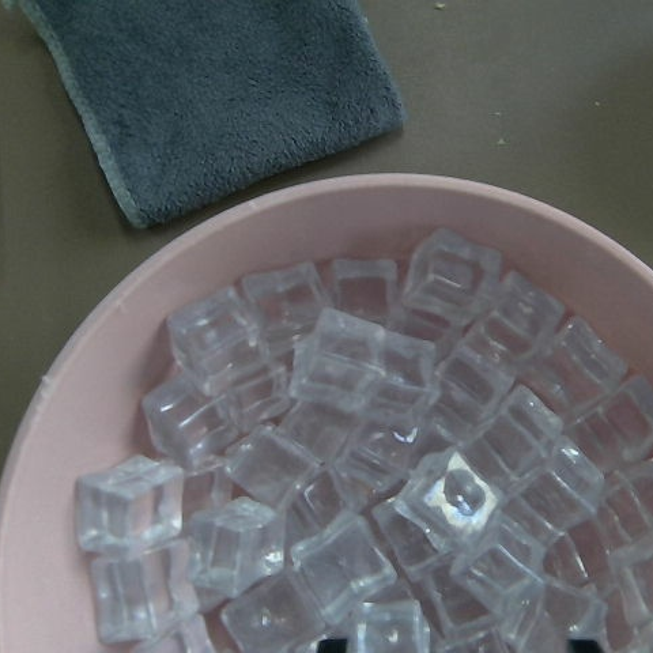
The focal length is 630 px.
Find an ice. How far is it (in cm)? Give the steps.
Position in the image: (127, 504)
Opposite edges: (129, 459), (129, 550)
Size in the image = 550 - 459 = 91 px
Actual size: about 2.7 cm
Depth = focal length * actual size / size in the image = 630 * 2.7 / 91 = 18.7 cm
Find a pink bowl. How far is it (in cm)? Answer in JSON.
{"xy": [82, 425], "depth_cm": 17.4}
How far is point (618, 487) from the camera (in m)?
0.194
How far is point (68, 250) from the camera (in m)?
0.259
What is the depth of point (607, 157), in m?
0.273
